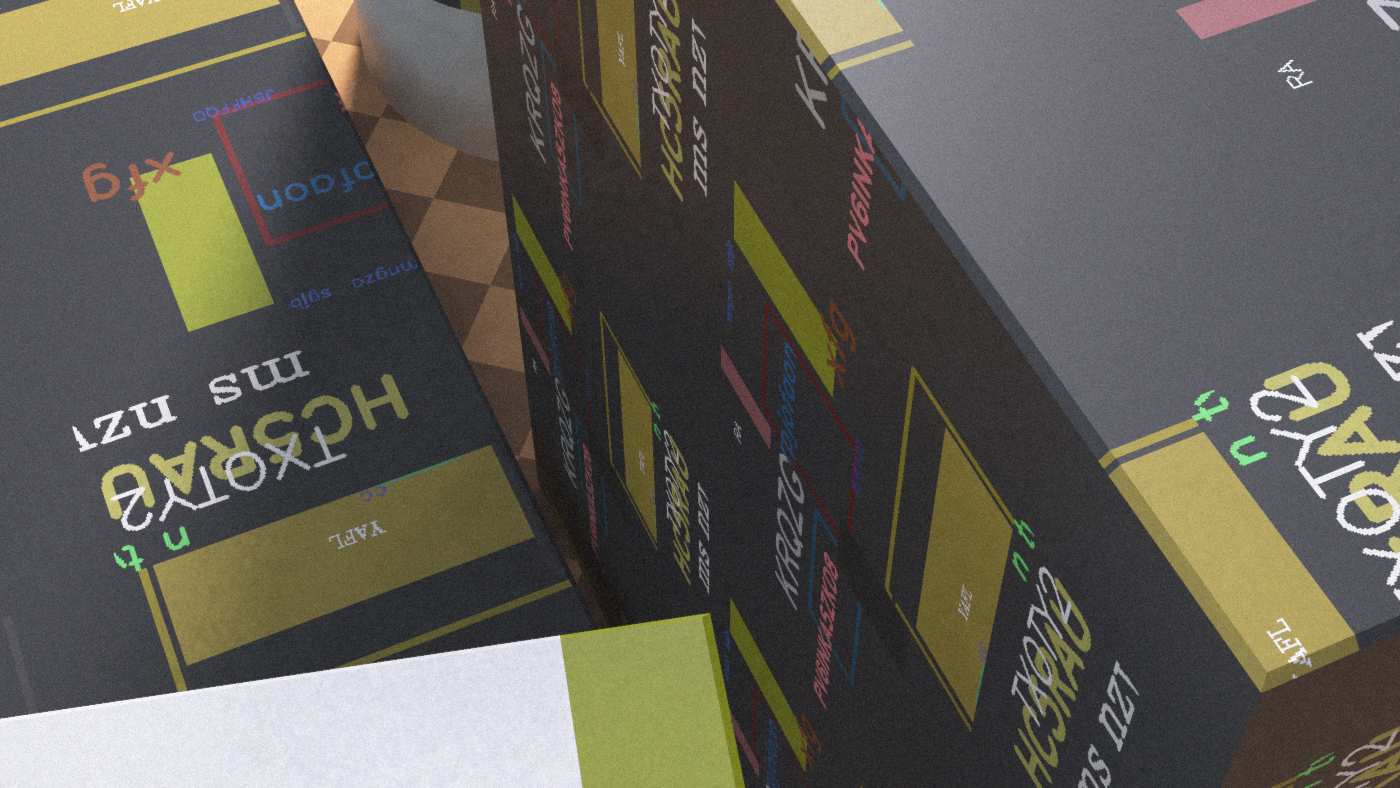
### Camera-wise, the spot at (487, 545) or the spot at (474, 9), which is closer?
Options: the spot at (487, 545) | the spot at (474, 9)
the spot at (487, 545)

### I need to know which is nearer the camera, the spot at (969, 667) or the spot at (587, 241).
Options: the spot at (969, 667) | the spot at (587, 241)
the spot at (969, 667)

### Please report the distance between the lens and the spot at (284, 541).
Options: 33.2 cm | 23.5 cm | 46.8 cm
33.2 cm

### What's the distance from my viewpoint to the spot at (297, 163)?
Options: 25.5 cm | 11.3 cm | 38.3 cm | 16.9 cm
38.3 cm

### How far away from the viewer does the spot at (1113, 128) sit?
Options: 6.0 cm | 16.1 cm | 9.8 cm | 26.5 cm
16.1 cm

